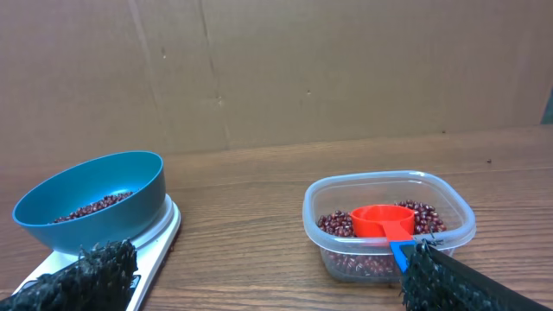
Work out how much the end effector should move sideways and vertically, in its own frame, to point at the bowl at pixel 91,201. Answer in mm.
274 mm left and 165 mm down
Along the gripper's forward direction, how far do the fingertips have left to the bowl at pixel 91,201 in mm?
274 mm
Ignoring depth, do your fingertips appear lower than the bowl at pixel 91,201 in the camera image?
yes
